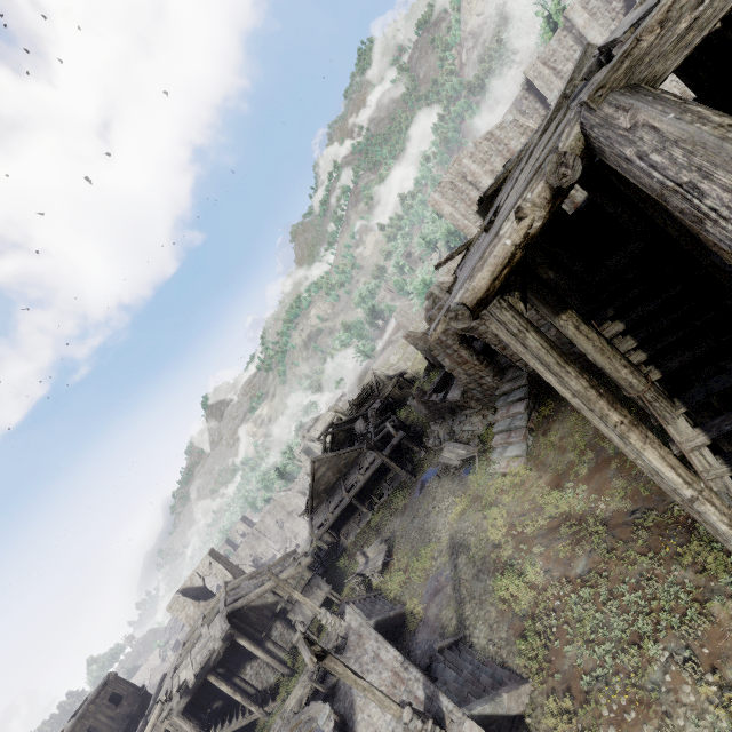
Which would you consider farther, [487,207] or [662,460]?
[487,207]

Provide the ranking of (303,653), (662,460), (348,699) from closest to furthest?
(662,460)
(303,653)
(348,699)

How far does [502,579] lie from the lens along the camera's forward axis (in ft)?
45.5

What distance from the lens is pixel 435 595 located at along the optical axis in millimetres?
16734

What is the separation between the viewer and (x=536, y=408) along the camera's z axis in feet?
64.0

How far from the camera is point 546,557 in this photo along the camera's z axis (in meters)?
13.0

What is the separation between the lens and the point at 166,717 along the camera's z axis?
805 inches

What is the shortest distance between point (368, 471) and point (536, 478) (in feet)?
52.4

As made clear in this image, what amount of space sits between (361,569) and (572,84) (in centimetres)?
2542

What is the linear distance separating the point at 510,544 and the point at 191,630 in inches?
1111

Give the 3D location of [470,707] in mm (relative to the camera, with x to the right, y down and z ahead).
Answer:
(2819, 9197, 9859)

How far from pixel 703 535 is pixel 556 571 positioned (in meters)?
4.46

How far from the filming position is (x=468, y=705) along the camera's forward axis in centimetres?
998

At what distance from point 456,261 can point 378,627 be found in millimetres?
30701

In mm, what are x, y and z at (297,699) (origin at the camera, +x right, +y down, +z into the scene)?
(-3132, 15344, 16844)

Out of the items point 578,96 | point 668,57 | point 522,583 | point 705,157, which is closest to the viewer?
point 705,157

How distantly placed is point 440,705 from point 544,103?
4533cm

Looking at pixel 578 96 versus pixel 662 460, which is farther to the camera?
pixel 662 460

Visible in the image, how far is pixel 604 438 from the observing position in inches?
581

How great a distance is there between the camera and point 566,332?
6594 millimetres

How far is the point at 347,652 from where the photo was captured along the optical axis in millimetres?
16656

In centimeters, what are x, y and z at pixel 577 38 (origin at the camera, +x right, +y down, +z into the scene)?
(1777, -2759, 3081)
